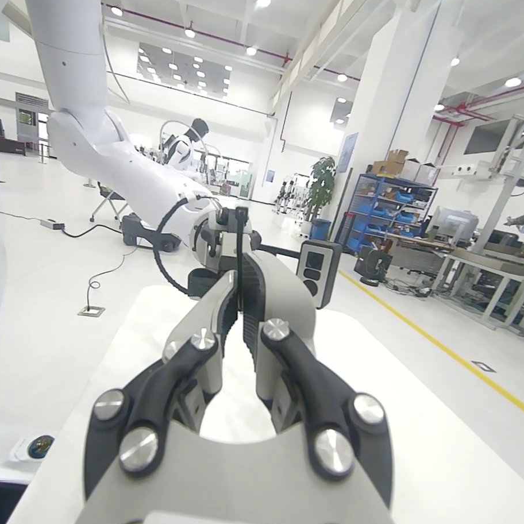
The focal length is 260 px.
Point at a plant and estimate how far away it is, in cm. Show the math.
Pixel: (322, 171)
Endpoints: (316, 216), (326, 156)
Size in pixels = √((326 − 316)² + (216 − 156)²) = 61 px
True size ≈ 124.9 cm
Depth = focal length × true size ÷ size in pixels = 260 × 124.9 ÷ 61 = 532.4 cm
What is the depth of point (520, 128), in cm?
303.3
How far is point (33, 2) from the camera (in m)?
0.314
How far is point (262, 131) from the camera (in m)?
6.547
